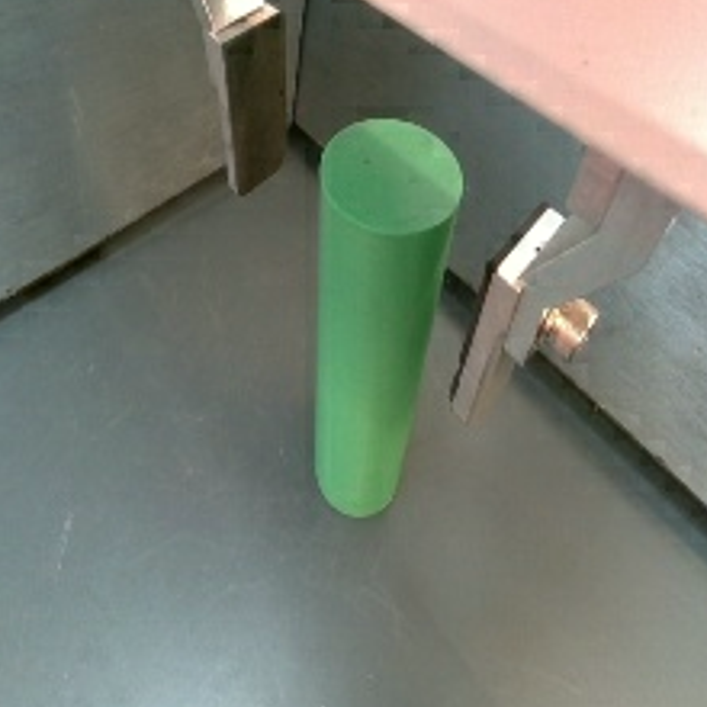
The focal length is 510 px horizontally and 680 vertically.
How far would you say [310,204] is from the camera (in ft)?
0.862

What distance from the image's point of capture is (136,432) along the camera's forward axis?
0.190 m

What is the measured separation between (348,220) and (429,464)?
0.106m

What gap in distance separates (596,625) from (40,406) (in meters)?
0.213

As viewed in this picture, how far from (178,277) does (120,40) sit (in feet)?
0.288

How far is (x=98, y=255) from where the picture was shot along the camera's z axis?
234mm

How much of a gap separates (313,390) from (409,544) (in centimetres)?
6.1

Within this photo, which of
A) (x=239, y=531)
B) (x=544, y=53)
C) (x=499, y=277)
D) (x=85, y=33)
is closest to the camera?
(x=544, y=53)

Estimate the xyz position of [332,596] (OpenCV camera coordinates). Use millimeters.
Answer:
(-7, 61, 167)

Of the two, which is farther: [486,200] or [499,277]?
[486,200]

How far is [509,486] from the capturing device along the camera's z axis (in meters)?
0.192

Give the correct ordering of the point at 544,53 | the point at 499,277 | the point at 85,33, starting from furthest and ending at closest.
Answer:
the point at 85,33, the point at 499,277, the point at 544,53

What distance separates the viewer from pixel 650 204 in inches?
3.55

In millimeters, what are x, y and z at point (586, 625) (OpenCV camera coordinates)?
(77, 68, 169)

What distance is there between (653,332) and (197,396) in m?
0.175

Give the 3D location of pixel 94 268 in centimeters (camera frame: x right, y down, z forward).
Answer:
(-12.2, -3.0, 23.0)

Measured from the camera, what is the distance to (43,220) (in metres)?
0.215

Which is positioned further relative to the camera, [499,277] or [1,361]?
[1,361]

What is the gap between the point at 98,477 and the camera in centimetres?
18.0

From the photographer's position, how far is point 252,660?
0.155m

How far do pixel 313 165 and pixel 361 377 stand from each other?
6.71 inches

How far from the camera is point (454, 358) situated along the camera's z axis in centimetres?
22.0

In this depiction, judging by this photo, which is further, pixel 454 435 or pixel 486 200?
pixel 486 200
